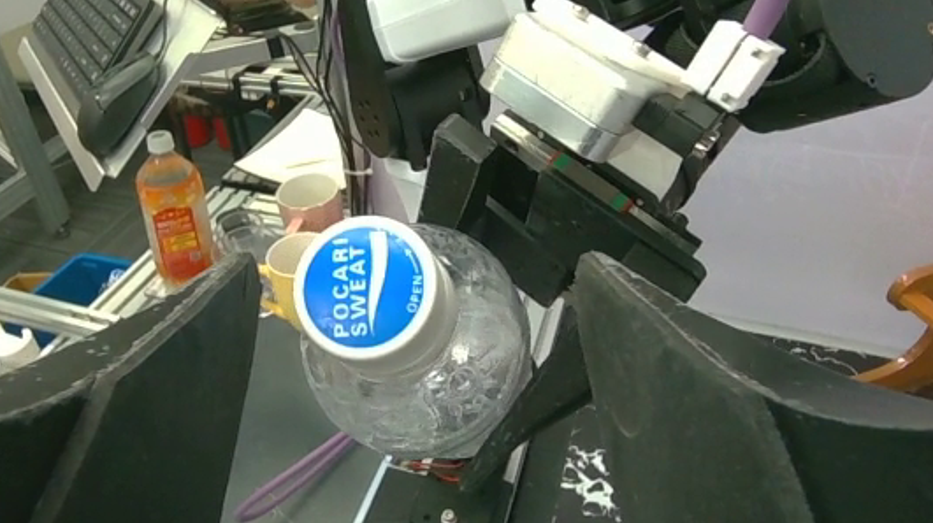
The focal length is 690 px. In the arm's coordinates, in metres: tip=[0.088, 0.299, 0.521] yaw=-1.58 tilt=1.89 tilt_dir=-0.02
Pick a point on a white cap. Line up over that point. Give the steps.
White cap: at (375, 297)
Going straight down, the gripper lands at: (420, 395)
Error right in the picture ≈ -0.007 m
Error up in the picture ≈ -0.017 m (as if seen from straight overhead; perspective puts the point's pixel above the landing spot)
Picture right, in the arm's axes = (cos(yaw), sin(yaw)) = (cos(-1.58), sin(-1.58)) = (-0.009, -1.000)
Picture up, in the arm's axes = (-sin(yaw), cos(yaw)) = (1.000, -0.009)
Move = error right × picture right + error up × picture up = -0.007 × (-0.009, -1.000) + (-0.017) × (1.000, -0.009) = (-0.017, 0.007) m
Goal = tip + move = (0.088, 0.299) + (-0.017, 0.007) = (0.071, 0.306) m
Distance to move = √((-0.017)² + 0.007²) = 0.018 m
Lined up before the move (within 0.02 m)? 0.018 < 0.02, so yes
